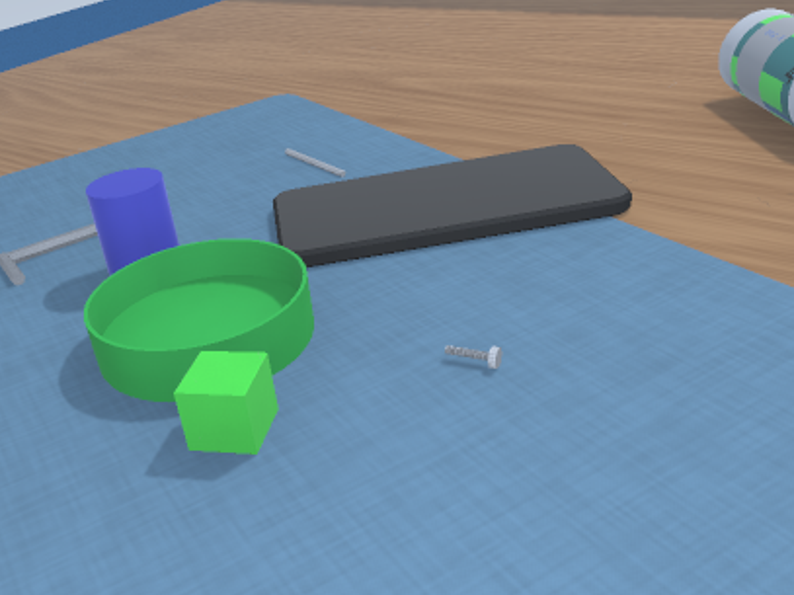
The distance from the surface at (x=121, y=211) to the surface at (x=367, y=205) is 111 millimeters.
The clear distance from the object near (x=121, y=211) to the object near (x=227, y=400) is 101 millimeters.
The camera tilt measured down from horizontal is 30°.
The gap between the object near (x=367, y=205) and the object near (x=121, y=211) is 43 millimeters.
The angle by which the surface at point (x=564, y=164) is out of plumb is 90°.
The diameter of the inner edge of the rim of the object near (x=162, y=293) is 80 millimeters.
